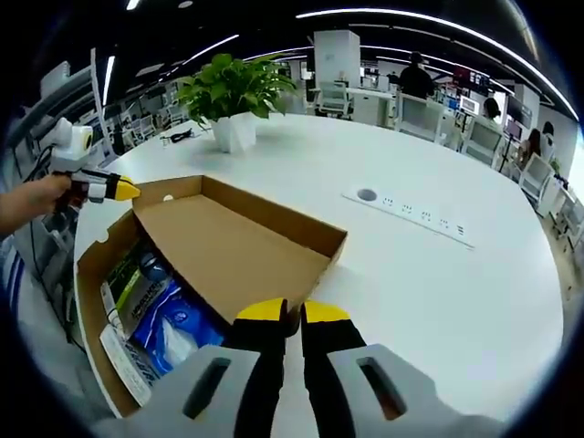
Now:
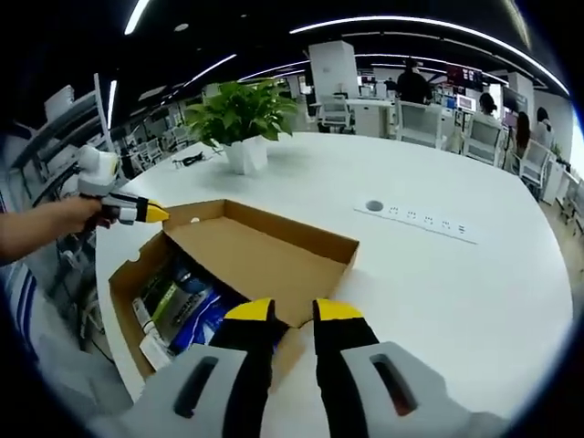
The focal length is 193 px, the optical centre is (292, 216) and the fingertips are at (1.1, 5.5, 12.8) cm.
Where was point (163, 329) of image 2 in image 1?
[125, 320]
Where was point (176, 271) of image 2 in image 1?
[142, 255]
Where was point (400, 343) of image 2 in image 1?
[388, 346]
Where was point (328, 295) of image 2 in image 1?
[308, 291]
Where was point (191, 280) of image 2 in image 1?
[155, 266]
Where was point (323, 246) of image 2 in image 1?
[306, 235]
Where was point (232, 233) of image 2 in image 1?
[207, 213]
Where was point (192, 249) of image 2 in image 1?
[155, 232]
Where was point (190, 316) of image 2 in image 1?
[149, 308]
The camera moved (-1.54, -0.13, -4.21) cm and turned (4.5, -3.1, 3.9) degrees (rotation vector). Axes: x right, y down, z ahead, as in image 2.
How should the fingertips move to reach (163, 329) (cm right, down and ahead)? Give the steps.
Match in image 1: (125, 320)
Lens distortion: too large to triangulate
Depth: about 18.9 cm
Right of the camera: about -18.0 cm
Down from the camera: about 15.8 cm
Offset = (right, down, depth) - fingertips = (-18.0, 15.8, 18.9) - (1.1, 5.5, 12.8) = (-19.1, 10.3, 6.1) cm
Between the fingers? no
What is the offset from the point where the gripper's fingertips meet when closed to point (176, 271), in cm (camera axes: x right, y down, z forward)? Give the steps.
Match in image 1: (142, 255)
Lens distortion: too large to triangulate
Depth: about 26.7 cm
Right of the camera: about -19.2 cm
Down from the camera: about 9.0 cm
Offset = (right, down, depth) - fingertips = (-19.2, 9.0, 26.7) - (1.1, 5.5, 12.8) = (-20.3, 3.5, 13.9) cm
Between the fingers? no
